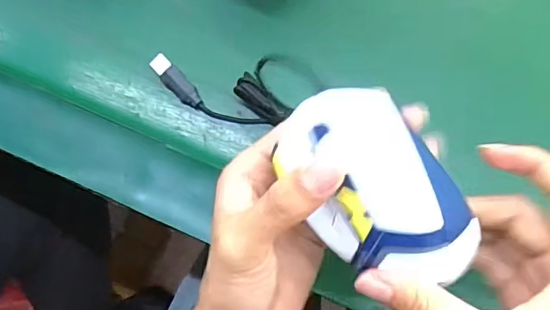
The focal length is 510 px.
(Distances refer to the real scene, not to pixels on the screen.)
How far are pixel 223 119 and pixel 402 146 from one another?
0.570ft

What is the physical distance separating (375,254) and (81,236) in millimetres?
546

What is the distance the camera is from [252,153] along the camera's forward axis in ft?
0.858

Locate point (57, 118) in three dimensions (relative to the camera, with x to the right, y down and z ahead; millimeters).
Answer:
(-154, -26, 360)

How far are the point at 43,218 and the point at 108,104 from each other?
1.008 ft

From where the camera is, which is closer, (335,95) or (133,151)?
(335,95)

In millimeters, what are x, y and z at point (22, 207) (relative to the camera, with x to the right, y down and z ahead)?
(-294, 62, 593)

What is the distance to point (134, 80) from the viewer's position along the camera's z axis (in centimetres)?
37.0

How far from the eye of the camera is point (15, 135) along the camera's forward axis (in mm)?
357

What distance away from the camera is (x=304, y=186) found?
0.696 feet

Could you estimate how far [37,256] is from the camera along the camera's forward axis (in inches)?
24.43

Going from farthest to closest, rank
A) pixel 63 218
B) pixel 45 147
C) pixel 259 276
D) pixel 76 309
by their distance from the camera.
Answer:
pixel 76 309 > pixel 63 218 > pixel 45 147 > pixel 259 276

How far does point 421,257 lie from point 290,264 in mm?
72

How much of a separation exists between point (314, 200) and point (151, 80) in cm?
20.2

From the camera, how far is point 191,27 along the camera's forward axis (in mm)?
383

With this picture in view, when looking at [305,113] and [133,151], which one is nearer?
[305,113]

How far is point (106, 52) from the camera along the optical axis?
0.374m

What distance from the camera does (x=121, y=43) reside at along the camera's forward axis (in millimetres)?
375

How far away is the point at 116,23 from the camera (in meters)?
0.379

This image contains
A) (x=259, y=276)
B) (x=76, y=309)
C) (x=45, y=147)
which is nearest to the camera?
(x=259, y=276)

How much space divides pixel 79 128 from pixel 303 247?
18.3 cm

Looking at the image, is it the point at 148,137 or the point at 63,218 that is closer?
the point at 148,137

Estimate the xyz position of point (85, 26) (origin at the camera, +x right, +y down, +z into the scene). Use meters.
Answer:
(-0.142, -0.097, 0.380)
